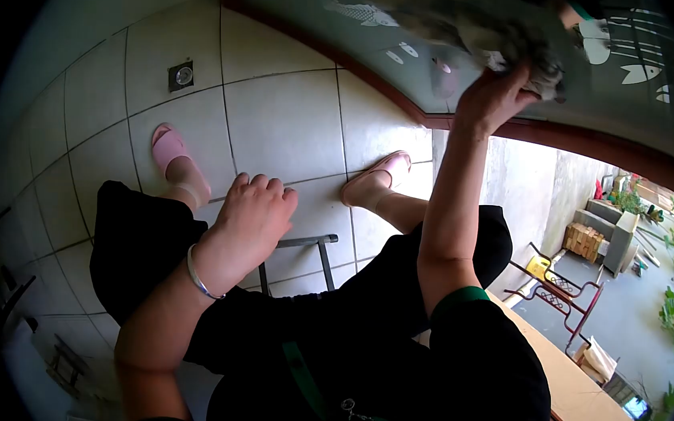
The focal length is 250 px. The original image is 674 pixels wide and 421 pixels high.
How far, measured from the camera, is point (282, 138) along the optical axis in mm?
634

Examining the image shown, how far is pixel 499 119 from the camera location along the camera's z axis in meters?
0.231

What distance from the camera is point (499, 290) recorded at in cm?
124.3

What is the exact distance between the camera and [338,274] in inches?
33.54

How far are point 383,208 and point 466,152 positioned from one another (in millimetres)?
338

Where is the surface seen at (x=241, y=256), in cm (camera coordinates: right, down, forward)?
(-9.1, 4.3, 21.8)

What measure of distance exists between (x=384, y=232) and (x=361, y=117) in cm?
38.5

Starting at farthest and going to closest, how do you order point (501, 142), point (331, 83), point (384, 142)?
point (501, 142) > point (384, 142) > point (331, 83)

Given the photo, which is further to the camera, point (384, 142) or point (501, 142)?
point (501, 142)

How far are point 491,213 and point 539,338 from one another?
702mm

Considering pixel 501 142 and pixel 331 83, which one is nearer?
pixel 331 83

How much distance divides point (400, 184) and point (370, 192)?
0.159 m

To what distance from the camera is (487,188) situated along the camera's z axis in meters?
0.910

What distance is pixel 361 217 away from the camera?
30.88 inches

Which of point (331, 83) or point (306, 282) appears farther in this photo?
point (306, 282)

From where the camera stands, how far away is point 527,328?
68.6 centimetres

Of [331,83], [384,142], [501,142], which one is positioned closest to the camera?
[331,83]

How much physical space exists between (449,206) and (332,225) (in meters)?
0.495

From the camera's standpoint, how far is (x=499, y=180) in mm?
937

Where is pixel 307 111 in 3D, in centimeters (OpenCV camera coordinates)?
(-8.2, -27.0, 63.1)

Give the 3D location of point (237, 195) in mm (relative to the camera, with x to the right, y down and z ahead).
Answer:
(-108, -17, 251)

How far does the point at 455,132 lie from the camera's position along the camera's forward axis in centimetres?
27.7

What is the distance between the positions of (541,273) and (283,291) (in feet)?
5.162
